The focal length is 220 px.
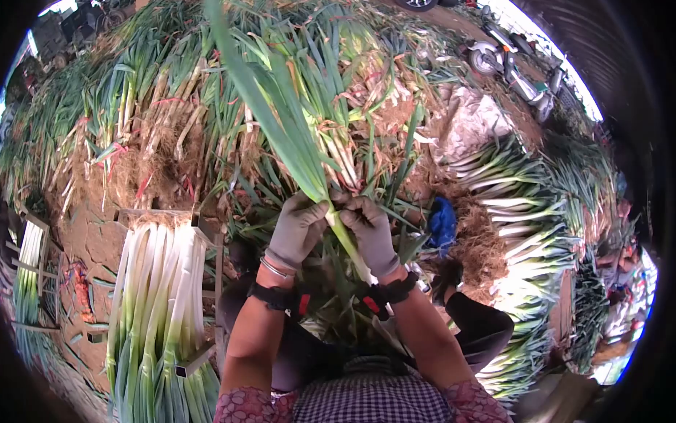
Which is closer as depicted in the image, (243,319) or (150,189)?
(243,319)

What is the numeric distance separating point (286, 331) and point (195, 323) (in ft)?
0.87

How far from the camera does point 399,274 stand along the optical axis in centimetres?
33.6

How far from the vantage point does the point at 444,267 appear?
84.3 cm

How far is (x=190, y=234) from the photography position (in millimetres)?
459

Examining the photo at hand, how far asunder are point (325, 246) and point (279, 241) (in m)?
0.32

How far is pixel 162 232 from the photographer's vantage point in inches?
17.78

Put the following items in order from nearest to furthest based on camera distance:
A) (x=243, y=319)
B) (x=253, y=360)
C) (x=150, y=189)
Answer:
(x=253, y=360)
(x=243, y=319)
(x=150, y=189)

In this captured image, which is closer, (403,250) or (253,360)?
(253,360)

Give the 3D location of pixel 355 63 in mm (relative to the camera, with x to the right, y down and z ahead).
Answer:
(75, -564, 720)

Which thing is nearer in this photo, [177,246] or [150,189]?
[177,246]

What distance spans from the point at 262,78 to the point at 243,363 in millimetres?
430

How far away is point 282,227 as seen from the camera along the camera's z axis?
1.053 feet

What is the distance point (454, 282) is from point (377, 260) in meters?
0.65

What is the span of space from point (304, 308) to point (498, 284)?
2.647ft

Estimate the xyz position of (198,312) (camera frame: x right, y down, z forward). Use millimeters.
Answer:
(-373, 282, 474)

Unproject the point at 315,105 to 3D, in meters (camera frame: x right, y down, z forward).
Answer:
(-0.069, -0.343, 0.667)

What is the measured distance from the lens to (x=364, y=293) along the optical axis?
1.189ft

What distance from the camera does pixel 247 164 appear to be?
684 mm

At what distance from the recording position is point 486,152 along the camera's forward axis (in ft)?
3.71

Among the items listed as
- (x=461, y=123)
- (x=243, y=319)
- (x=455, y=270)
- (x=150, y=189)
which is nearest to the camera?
(x=243, y=319)

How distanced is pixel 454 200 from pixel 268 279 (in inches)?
36.65

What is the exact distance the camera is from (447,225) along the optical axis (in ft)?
2.81
